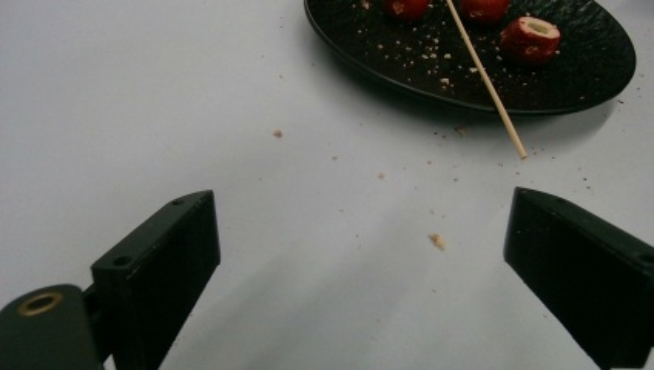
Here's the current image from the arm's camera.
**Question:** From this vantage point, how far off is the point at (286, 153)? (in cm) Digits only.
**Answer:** 16.5

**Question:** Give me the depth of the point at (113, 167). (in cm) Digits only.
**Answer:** 15.4

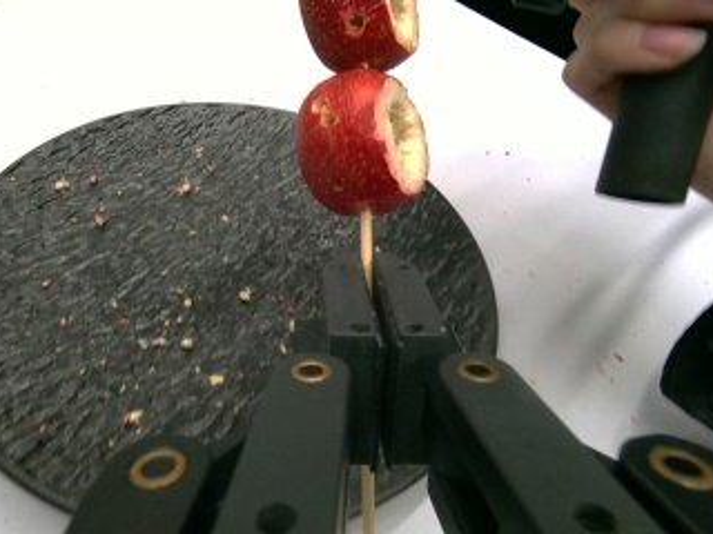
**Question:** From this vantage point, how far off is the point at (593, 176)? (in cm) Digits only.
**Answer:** 33.2

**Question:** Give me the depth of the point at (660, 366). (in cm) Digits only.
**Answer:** 23.3

